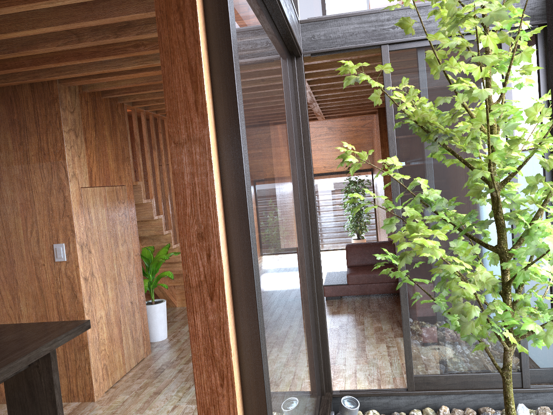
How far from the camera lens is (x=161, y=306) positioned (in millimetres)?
4751

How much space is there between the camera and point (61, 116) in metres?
3.36

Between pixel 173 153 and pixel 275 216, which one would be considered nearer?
pixel 173 153

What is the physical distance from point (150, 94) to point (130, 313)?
6.22 ft

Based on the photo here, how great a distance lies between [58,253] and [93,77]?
1269 mm

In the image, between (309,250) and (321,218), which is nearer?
(309,250)

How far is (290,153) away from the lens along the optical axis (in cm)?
265

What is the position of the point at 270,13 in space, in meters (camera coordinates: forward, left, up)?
(2.28, 0.07, 0.94)

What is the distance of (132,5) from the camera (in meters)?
2.20

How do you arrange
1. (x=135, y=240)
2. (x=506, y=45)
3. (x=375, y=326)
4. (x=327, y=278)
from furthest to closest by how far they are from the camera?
(x=327, y=278)
(x=375, y=326)
(x=135, y=240)
(x=506, y=45)

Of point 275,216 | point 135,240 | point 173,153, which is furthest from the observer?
point 135,240

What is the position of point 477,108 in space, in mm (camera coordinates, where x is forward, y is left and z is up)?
(2599, -1046, 550)

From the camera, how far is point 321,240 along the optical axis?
31.5 ft

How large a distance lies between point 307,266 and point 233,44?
202 centimetres

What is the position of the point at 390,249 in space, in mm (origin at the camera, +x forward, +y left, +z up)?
(6066, -1348, -495)

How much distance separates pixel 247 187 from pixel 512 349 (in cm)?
157

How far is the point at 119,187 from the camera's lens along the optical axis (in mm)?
4098

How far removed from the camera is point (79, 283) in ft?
11.3

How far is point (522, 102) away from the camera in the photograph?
301 centimetres

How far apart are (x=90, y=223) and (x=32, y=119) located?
2.77ft

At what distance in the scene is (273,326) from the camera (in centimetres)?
174

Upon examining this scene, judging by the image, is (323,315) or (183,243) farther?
(323,315)

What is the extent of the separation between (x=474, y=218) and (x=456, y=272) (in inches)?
16.4
